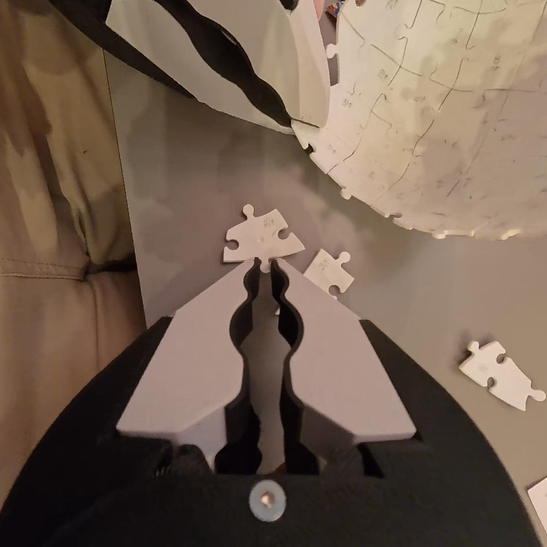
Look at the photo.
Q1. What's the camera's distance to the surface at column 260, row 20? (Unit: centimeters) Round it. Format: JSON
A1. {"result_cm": 11}

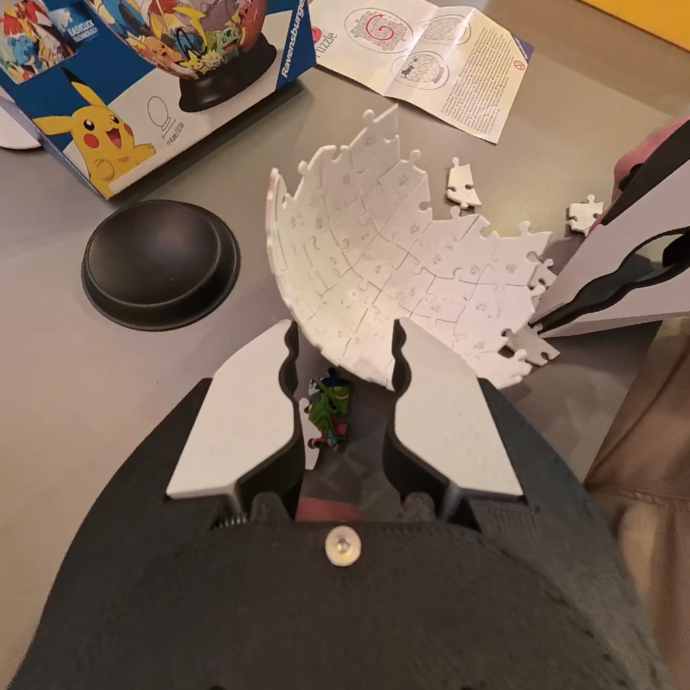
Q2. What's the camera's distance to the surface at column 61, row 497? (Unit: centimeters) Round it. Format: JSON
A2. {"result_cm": 14}

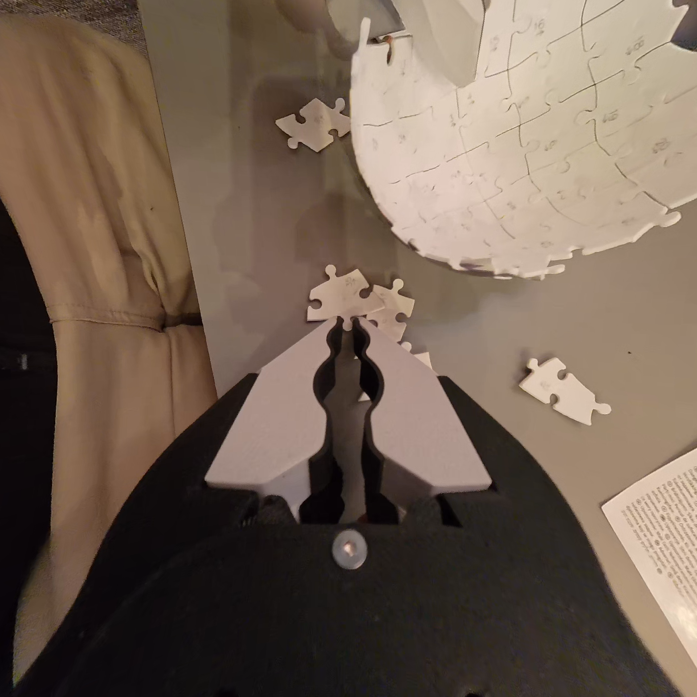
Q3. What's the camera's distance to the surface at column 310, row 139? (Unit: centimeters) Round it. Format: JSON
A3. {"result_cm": 16}

